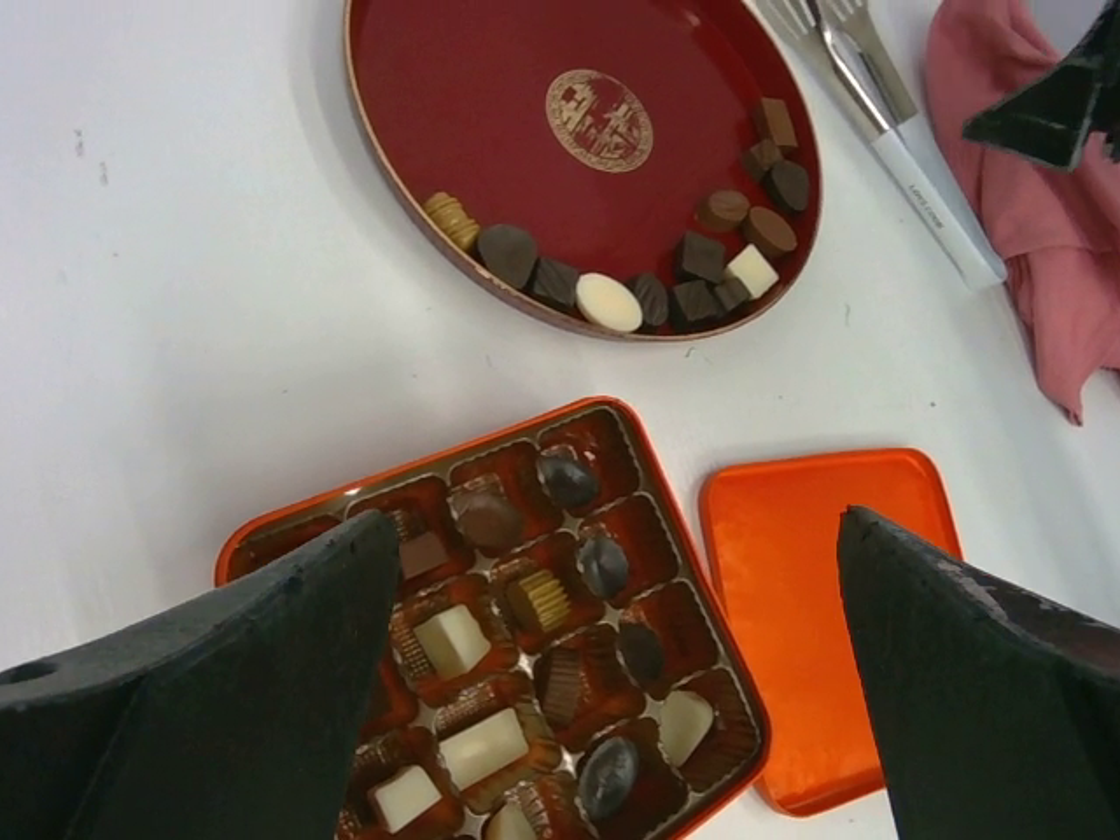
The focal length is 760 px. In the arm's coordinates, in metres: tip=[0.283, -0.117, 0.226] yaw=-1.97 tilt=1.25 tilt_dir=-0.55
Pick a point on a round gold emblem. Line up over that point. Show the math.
Round gold emblem: pixel (594, 109)
Where the gripper would land: (429, 603)
Offset right in the picture ≈ 0.080 m
Offset up in the picture ≈ 0.295 m
Picture right, in the arm's axes = (cos(yaw), sin(yaw)) = (cos(-1.97), sin(-1.97)) = (-0.389, -0.921)
Picture up, in the arm's axes = (-sin(yaw), cos(yaw)) = (0.921, -0.389)
Move = offset right × picture right + offset up × picture up = 0.080 × (-0.389, -0.921) + 0.295 × (0.921, -0.389) = (0.241, -0.188) m
Target = tip + move = (0.283, -0.117) + (0.241, -0.188) = (0.524, -0.305) m
Distance to move = √(0.241² + (-0.188)²) = 0.306 m
Lined up already (within 0.02 m)? 0.306 ≥ 0.02, so no
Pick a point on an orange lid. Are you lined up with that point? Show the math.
Orange lid: pixel (774, 503)
Where the gripper would land: (429, 603)
Offset right in the picture ≈ 0.201 m
Offset up in the picture ≈ 0.067 m
Picture right, in the arm's axes = (cos(yaw), sin(yaw)) = (cos(-1.97), sin(-1.97)) = (-0.389, -0.921)
Picture up, in the arm's axes = (-sin(yaw), cos(yaw)) = (0.921, -0.389)
Move = offset right × picture right + offset up × picture up = 0.201 × (-0.389, -0.921) + 0.067 × (0.921, -0.389) = (-0.016, -0.211) m
Target = tip + move = (0.283, -0.117) + (-0.016, -0.211) = (0.267, -0.328) m
Distance to move = √((-0.016)² + (-0.211)²) = 0.212 m
Lined up (within 0.02 m)? 0.212 ≥ 0.02, so no
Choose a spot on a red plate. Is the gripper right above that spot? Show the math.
Red plate: pixel (475, 74)
Where the gripper would land: (429, 603)
Offset right in the picture ≈ 0.006 m
Offset up in the picture ≈ 0.291 m
Picture right, in the arm's axes = (cos(yaw), sin(yaw)) = (cos(-1.97), sin(-1.97)) = (-0.389, -0.921)
Picture up, in the arm's axes = (-sin(yaw), cos(yaw)) = (0.921, -0.389)
Move = offset right × picture right + offset up × picture up = 0.006 × (-0.389, -0.921) + 0.291 × (0.921, -0.389) = (0.266, -0.119) m
Target = tip + move = (0.283, -0.117) + (0.266, -0.119) = (0.549, -0.236) m
Distance to move = √(0.266² + (-0.119)²) = 0.291 m
Lined up (within 0.02 m)? 0.291 ≥ 0.02, so no
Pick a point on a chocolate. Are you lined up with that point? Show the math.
Chocolate: pixel (506, 249)
Where the gripper would land: (429, 603)
Offset right in the picture ≈ 0.027 m
Offset up in the picture ≈ 0.176 m
Picture right, in the arm's axes = (cos(yaw), sin(yaw)) = (cos(-1.97), sin(-1.97)) = (-0.389, -0.921)
Picture up, in the arm's axes = (-sin(yaw), cos(yaw)) = (0.921, -0.389)
Move = offset right × picture right + offset up × picture up = 0.027 × (-0.389, -0.921) + 0.176 × (0.921, -0.389) = (0.152, -0.093) m
Target = tip + move = (0.283, -0.117) + (0.152, -0.093) = (0.435, -0.210) m
Distance to move = √(0.152² + (-0.093)²) = 0.178 m
Lined up (within 0.02 m)? 0.178 ≥ 0.02, so no
